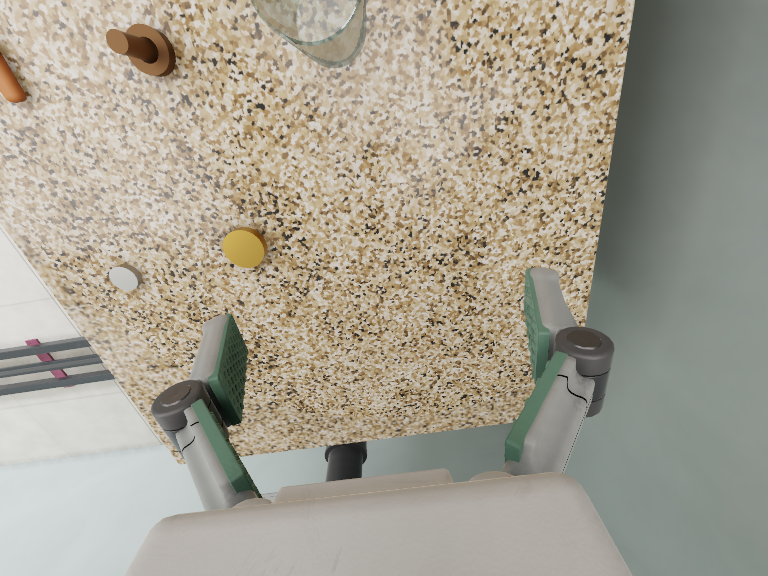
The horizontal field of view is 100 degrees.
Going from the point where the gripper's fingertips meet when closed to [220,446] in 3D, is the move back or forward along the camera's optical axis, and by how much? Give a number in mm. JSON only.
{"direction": "back", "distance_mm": 71}

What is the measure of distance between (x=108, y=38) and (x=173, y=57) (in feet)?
0.184

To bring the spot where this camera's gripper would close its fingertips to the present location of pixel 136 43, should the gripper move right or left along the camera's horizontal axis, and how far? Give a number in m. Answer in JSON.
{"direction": "left", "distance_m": 0.222}

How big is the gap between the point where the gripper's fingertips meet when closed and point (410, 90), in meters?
0.297

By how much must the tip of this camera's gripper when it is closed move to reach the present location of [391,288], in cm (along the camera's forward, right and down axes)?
(30.3, 1.3, -1.1)

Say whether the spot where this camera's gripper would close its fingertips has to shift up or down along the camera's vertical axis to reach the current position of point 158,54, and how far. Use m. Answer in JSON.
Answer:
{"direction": "up", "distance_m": 0.244}

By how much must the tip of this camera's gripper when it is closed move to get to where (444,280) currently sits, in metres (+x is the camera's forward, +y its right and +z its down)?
(0.299, 0.088, -0.022)

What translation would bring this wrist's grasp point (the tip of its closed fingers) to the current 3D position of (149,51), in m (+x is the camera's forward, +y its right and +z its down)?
(0.152, -0.223, -0.239)

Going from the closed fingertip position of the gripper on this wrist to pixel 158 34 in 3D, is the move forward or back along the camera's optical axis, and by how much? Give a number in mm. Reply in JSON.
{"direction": "forward", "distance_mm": 155}

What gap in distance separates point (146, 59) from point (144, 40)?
15mm

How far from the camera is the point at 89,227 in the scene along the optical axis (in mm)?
412

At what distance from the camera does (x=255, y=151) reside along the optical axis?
1.227ft

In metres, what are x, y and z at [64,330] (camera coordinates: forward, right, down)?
(1.579, -1.565, 0.208)

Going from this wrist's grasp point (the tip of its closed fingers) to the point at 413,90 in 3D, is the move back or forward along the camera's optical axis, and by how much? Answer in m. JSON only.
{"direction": "forward", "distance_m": 0.191}

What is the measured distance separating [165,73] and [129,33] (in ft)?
0.128

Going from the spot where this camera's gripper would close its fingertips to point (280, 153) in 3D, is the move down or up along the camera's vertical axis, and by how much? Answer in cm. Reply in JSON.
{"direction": "up", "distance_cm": 16.8}

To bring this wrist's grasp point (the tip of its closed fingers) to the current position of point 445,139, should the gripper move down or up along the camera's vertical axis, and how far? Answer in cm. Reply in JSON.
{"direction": "up", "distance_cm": 18.3}

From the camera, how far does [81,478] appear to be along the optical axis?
186.0 centimetres

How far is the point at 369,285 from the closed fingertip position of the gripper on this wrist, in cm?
30.1

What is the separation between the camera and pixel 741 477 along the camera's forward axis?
51.7 centimetres
